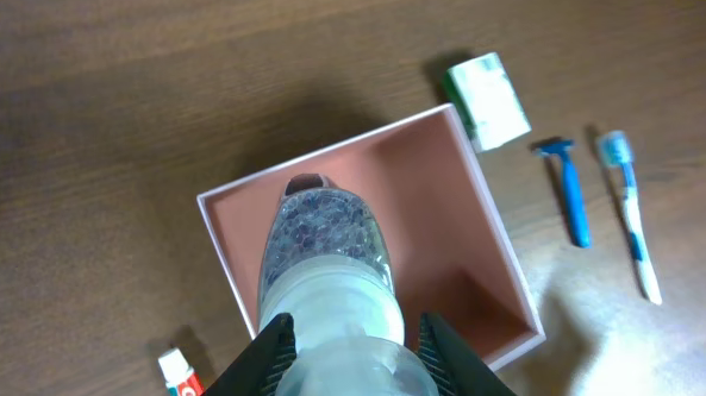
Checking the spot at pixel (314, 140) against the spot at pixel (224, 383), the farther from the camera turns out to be the spot at pixel (314, 140).
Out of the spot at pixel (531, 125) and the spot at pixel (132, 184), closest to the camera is the spot at pixel (132, 184).
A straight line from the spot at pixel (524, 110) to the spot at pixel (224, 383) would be 41.9 cm long.
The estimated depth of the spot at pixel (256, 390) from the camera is 6.3 cm.
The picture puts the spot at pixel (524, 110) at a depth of 40.7 cm.
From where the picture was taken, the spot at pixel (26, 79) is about 31.7 cm away.
